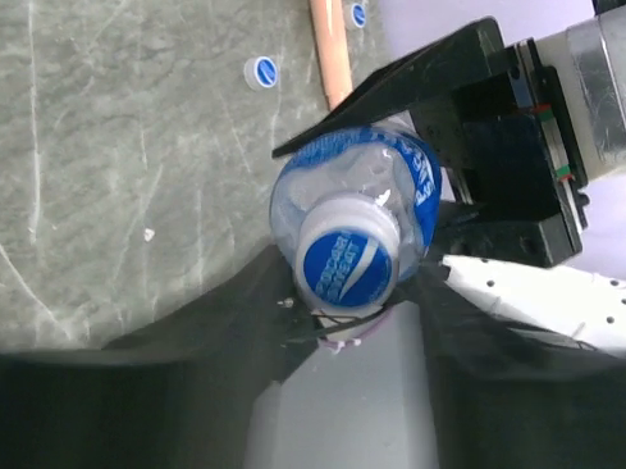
to bring the white cap at (x=260, y=69) to the bottle cap at (x=346, y=268), closer to camera or farther from camera?

closer

with the gripper stationary, does the white cap at (x=260, y=69) need to move left to line up with it?

no

relative to the white cap at (x=260, y=69), is the bottle cap at (x=346, y=268) down or up in the photo

down

